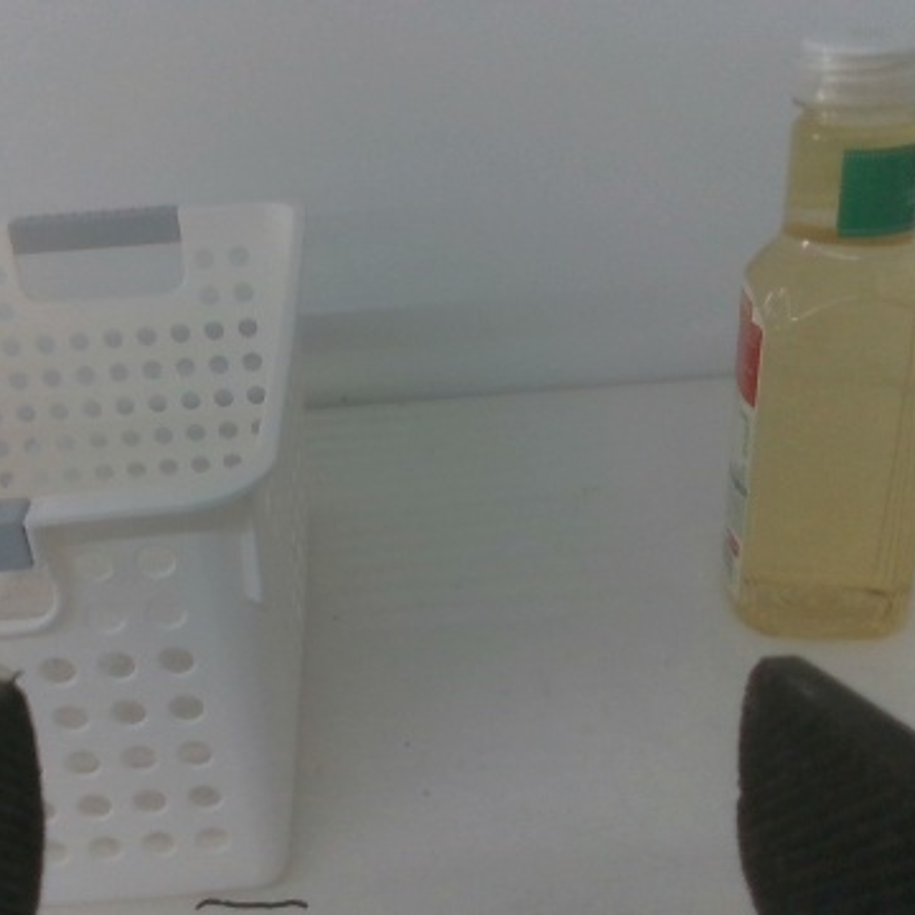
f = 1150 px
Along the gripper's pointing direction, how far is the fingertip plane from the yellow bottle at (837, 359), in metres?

0.259 metres or so.

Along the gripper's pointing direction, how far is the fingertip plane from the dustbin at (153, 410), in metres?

0.392 metres or so.

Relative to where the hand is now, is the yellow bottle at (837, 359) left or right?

Right, as far as I can tell.

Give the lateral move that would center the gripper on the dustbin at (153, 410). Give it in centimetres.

It's 9.3 centimetres left.

